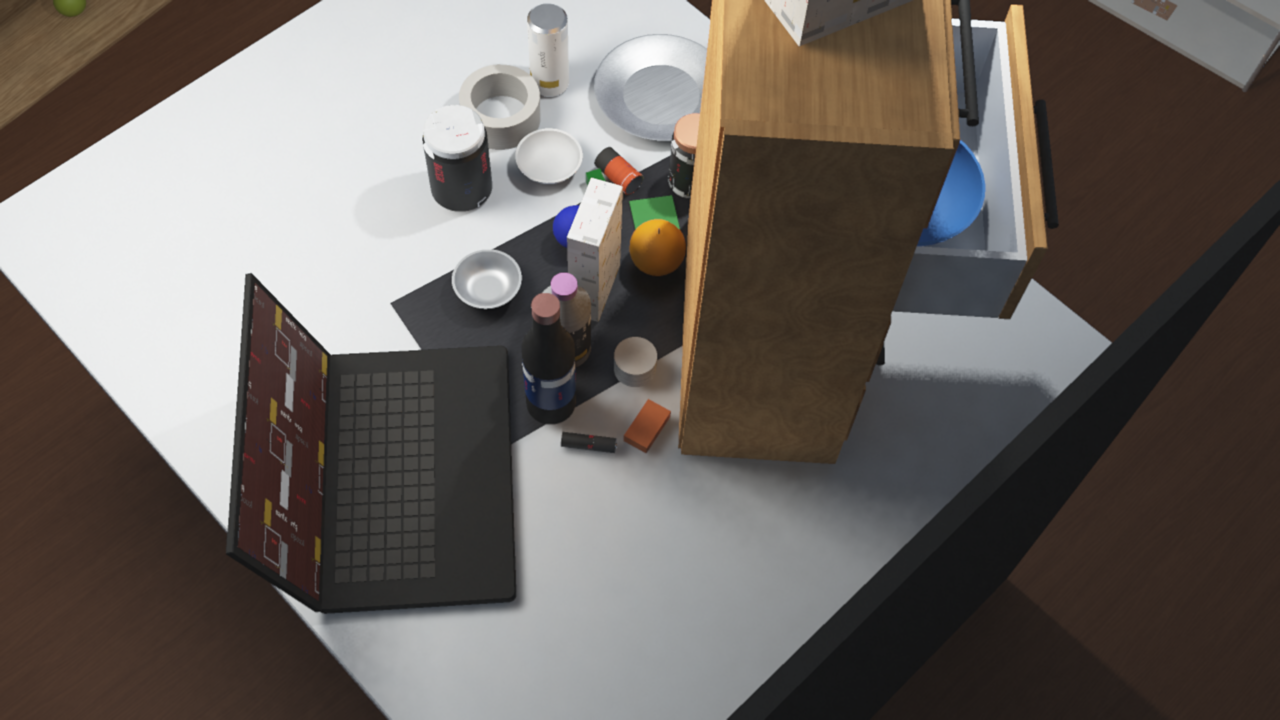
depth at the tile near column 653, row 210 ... 1.8 metres
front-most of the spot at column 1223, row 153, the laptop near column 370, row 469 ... the laptop near column 370, row 469
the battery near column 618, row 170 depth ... 1.8 metres
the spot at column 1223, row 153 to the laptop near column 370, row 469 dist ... 2.0 metres
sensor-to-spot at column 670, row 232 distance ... 1.7 metres
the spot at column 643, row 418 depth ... 1.7 metres
